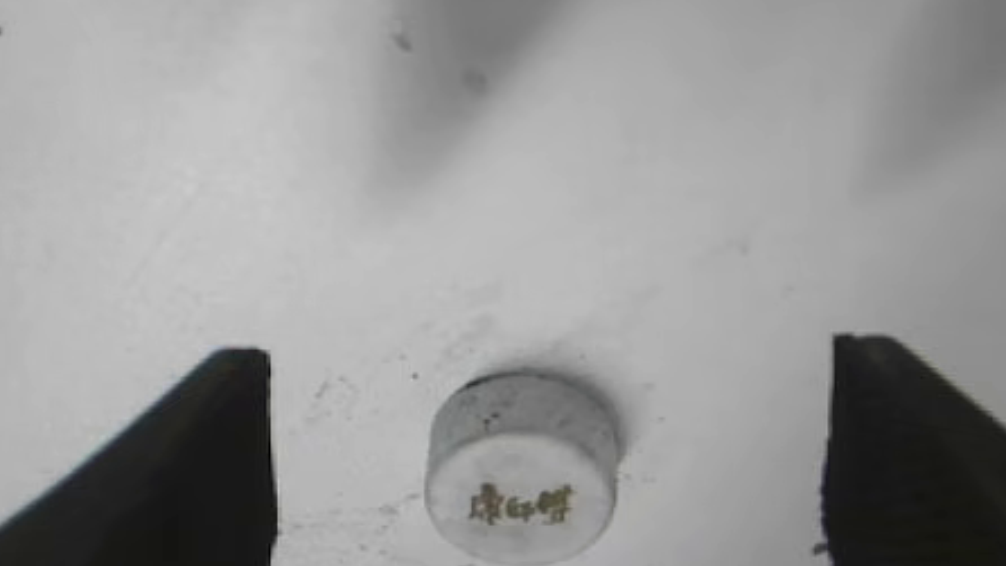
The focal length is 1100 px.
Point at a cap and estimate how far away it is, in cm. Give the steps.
Location: (526, 470)
Opposite edges: (510, 564), (536, 367)
Size in the image = sqrt((536 - 510)^2 + (564 - 367)^2) = 199 px
Real size ≈ 3.2 cm
Depth = focal length * real size / size in the image = 1100 * 3.2 / 199 = 17.7 cm
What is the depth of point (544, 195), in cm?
15.2
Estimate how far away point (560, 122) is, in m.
0.146
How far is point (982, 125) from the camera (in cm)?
14.3
